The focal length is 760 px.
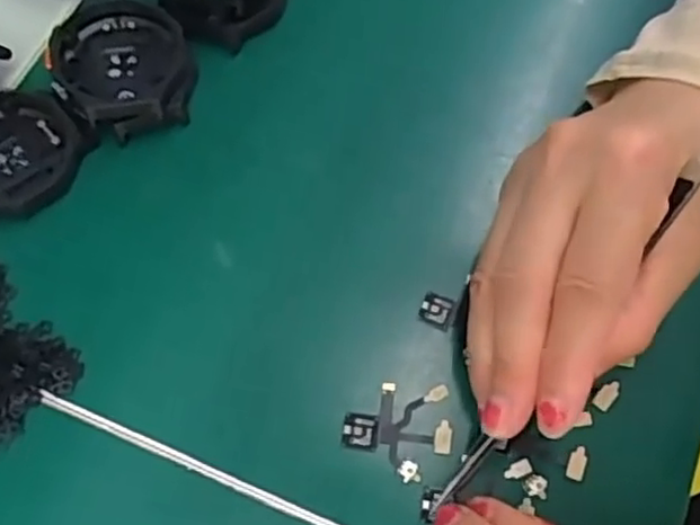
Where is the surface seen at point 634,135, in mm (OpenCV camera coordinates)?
(78, -35, 205)

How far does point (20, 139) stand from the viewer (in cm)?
28.9

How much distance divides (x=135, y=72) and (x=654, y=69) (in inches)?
7.49

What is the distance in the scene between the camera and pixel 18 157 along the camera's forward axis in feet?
0.942

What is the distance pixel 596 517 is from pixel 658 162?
0.371ft

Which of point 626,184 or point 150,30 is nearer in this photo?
point 626,184

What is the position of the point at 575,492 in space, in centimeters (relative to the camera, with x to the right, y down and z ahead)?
(7.2, 7.4, 24.0)

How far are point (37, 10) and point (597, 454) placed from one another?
27.5 centimetres

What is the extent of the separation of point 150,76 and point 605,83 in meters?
0.172

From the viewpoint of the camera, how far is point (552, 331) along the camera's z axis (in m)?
0.215

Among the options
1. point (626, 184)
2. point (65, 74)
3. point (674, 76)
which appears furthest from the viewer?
point (65, 74)

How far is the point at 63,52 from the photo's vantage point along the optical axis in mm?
287

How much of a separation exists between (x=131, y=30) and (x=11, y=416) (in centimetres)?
14.9

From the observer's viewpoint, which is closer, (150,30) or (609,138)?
(609,138)

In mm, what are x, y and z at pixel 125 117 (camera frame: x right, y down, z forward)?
(-81, -52, 278)

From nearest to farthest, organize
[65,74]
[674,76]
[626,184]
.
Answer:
[626,184], [674,76], [65,74]

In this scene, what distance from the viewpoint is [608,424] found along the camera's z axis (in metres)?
0.248

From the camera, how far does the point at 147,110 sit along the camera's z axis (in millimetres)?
278

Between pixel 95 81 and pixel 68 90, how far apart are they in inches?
0.49

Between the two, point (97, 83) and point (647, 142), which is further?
point (97, 83)

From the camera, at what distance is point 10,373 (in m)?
0.249

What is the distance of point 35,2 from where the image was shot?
31.5 cm

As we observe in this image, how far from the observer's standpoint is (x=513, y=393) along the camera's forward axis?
0.217 metres
